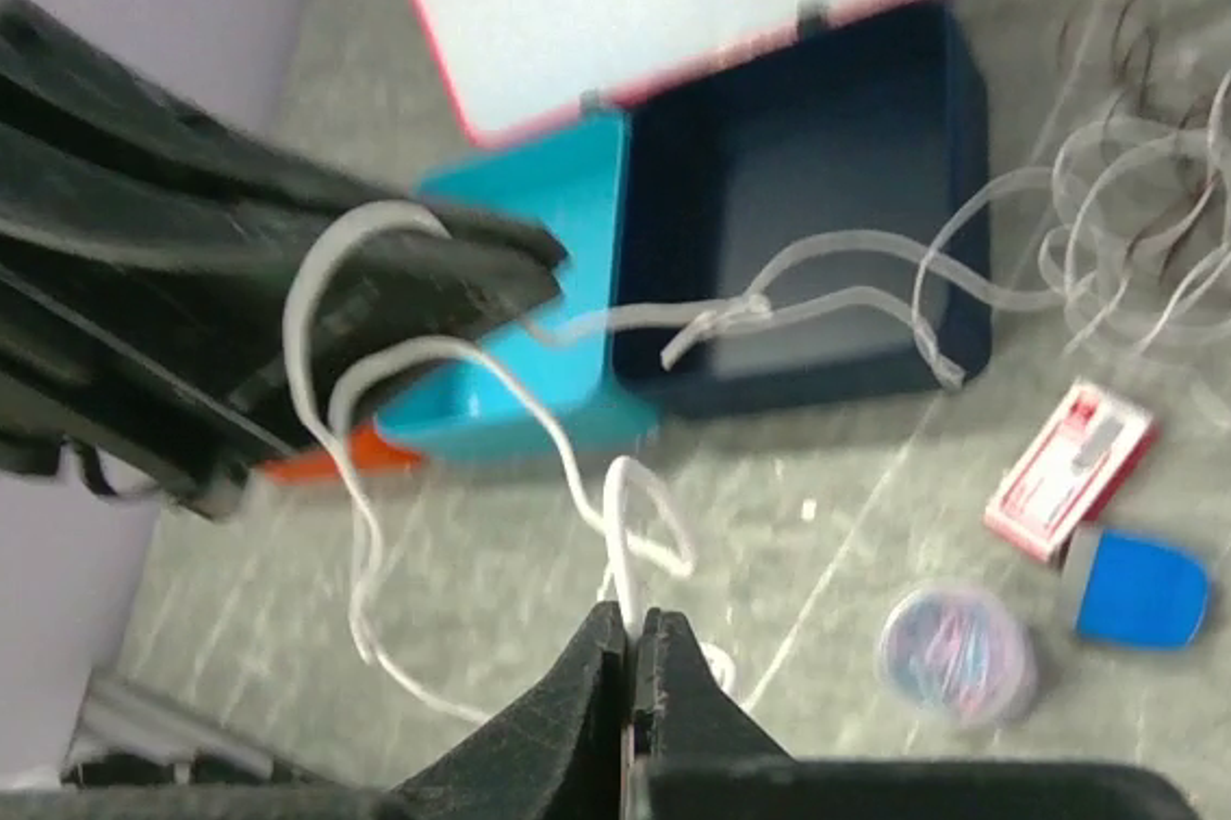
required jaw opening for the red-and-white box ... 39 mm
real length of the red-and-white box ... 75 mm
